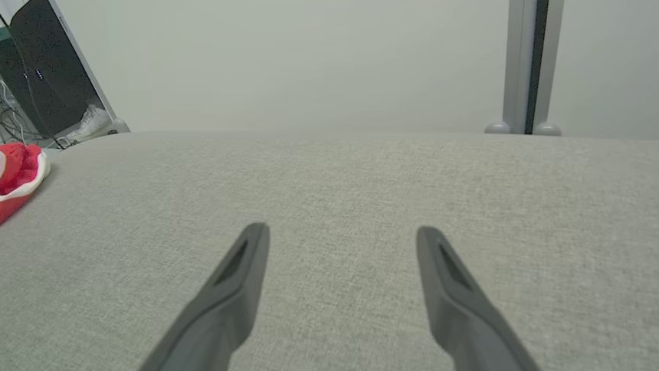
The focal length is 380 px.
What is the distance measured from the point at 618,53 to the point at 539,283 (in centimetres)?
46.5

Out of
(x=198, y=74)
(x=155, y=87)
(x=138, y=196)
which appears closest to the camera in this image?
(x=138, y=196)

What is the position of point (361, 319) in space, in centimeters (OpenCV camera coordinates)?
(1.5, 6.5, 17.8)

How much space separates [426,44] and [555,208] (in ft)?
1.426

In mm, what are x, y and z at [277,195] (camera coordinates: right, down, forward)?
(-41, 8, 299)

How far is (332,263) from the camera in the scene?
21.6 cm

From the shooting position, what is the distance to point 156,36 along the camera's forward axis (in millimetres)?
851

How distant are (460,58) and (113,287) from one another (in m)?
0.541

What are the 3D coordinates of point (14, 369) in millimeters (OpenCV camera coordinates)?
(-174, 101, 200)

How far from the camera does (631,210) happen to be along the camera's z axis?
8.20 inches

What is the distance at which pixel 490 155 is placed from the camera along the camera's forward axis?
0.302 m

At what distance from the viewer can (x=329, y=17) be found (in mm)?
640

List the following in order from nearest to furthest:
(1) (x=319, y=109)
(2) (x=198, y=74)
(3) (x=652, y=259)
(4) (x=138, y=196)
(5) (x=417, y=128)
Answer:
(3) (x=652, y=259)
(4) (x=138, y=196)
(5) (x=417, y=128)
(1) (x=319, y=109)
(2) (x=198, y=74)

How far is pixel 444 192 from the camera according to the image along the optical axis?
259mm

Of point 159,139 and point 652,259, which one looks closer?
point 652,259

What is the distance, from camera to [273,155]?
0.374 metres

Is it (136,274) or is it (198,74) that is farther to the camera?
(198,74)

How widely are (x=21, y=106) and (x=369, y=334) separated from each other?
2.105m

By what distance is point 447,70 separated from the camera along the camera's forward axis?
1.951ft

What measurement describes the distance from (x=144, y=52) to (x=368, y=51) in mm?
556

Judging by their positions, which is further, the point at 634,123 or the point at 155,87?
the point at 155,87

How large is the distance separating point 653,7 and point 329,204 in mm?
482

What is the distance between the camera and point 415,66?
2.015ft
